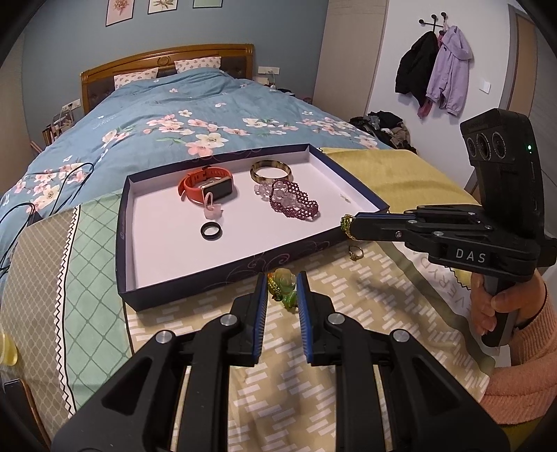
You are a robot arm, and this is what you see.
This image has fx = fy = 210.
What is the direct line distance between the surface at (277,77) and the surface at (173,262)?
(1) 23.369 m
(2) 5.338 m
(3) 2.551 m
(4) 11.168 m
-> (3)
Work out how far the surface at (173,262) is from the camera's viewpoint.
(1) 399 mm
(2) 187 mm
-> (2)
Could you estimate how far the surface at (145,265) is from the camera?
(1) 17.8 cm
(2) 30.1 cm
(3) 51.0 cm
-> (1)
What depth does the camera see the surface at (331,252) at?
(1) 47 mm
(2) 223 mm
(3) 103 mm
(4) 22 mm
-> (2)
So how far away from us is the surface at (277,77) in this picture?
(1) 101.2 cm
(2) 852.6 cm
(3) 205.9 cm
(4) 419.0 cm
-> (3)
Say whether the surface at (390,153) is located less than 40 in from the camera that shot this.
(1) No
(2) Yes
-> (2)
